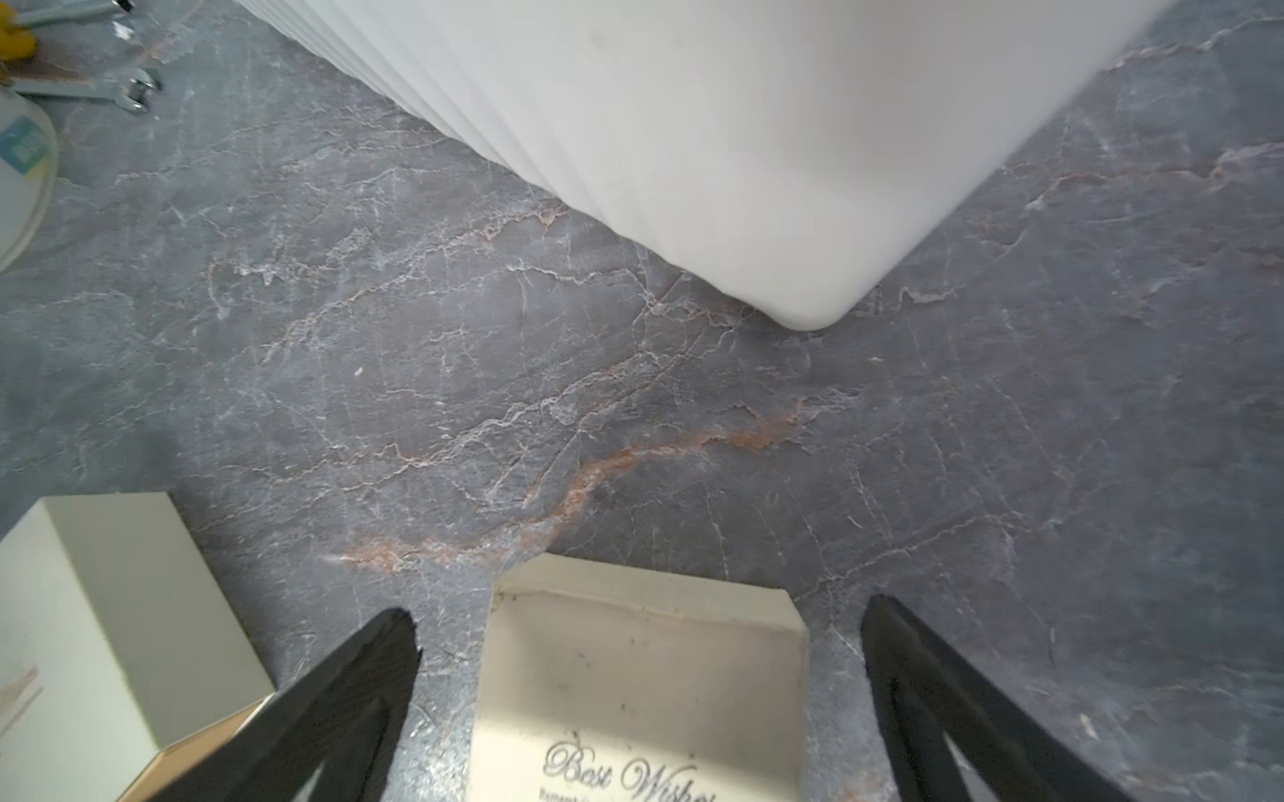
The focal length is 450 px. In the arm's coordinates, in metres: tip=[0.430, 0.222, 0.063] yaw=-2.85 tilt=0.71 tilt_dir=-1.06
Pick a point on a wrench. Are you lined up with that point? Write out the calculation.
Wrench: pixel (104, 88)
Where the gripper would land if lowered straight down: (645, 627)
Gap right in the picture ~ -0.284 m
Gap up in the picture ~ 0.218 m
Picture right, in the arm's axes = (cos(yaw), sin(yaw)) = (cos(-2.85), sin(-2.85)) = (-0.958, -0.287)
Picture up, in the arm's axes = (-sin(yaw), cos(yaw)) = (0.287, -0.958)
Move = gap right * picture right + gap up * picture up = -0.284 * (-0.958, -0.287) + 0.218 * (0.287, -0.958) = (0.335, -0.127) m
New position = tip + move = (0.430, 0.222) + (0.335, -0.127) = (0.765, 0.095) m
Distance to move = sqrt(0.335**2 + (-0.127)**2) = 0.358 m
Lined up (within 0.02 m)? 0.358 >= 0.02, so no
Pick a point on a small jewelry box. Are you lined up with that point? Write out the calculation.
Small jewelry box: pixel (640, 695)
Where the gripper would land if lowered straight down: (645, 627)
Gap right in the picture ~ -0.001 m
Gap up in the picture ~ -0.014 m
Picture right, in the arm's axes = (cos(yaw), sin(yaw)) = (cos(-2.85), sin(-2.85)) = (-0.958, -0.287)
Picture up, in the arm's axes = (-sin(yaw), cos(yaw)) = (0.287, -0.958)
Move = gap right * picture right + gap up * picture up = -0.001 * (-0.958, -0.287) + (-0.014) * (0.287, -0.958) = (-0.003, 0.014) m
New position = tip + move = (0.430, 0.222) + (-0.003, 0.014) = (0.427, 0.236) m
Distance to move = sqrt((-0.003)**2 + 0.014**2) = 0.014 m
Lined up (within 0.02 m)? 0.014 < 0.02, so yes
